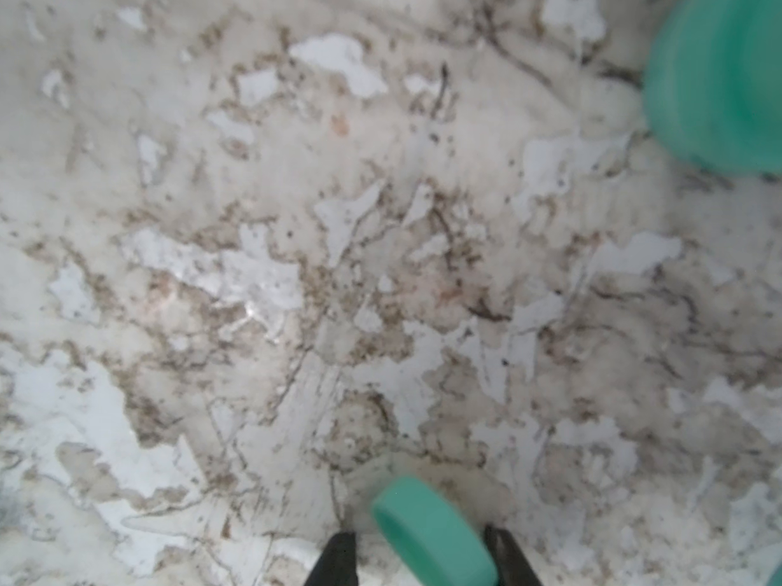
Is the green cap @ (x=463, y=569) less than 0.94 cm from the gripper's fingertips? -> no
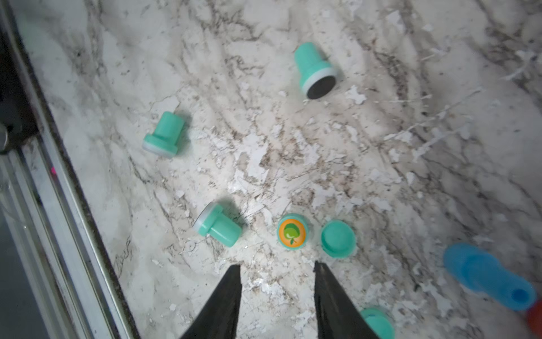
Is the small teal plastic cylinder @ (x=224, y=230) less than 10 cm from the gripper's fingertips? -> yes
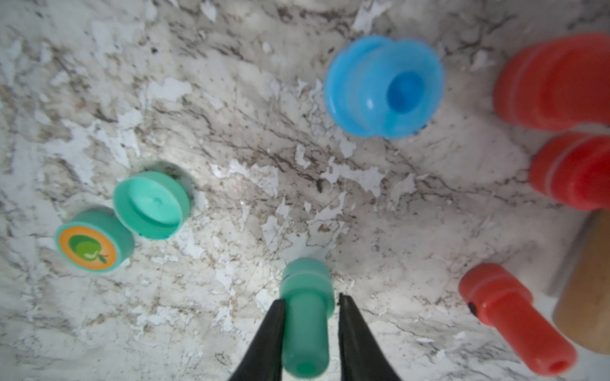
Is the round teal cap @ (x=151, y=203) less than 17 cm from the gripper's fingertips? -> yes
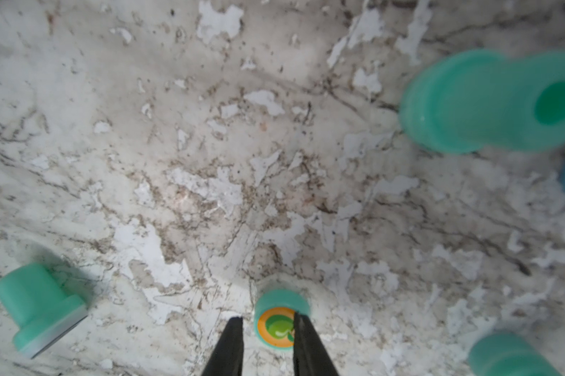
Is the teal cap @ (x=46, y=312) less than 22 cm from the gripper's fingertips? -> yes
